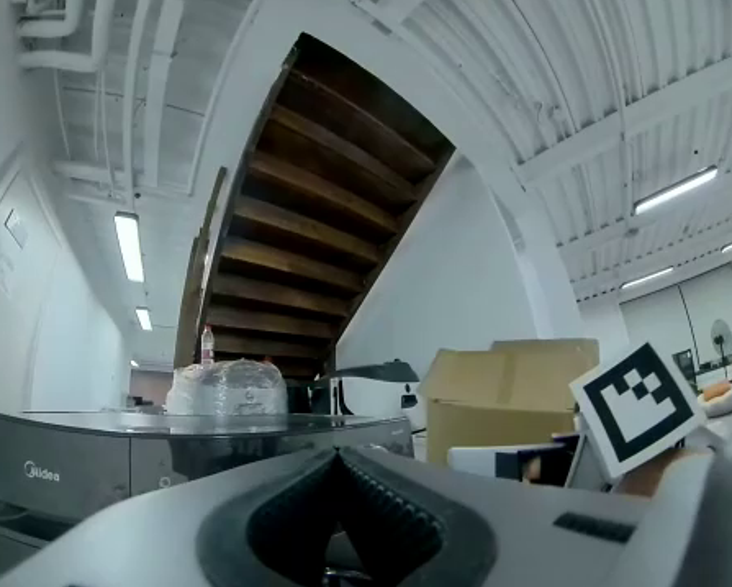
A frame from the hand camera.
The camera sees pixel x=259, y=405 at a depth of 0.95 m.
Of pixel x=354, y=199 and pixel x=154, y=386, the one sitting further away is pixel x=154, y=386.
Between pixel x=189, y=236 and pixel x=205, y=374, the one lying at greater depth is pixel x=189, y=236.
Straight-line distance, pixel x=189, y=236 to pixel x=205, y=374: 1.88 m.
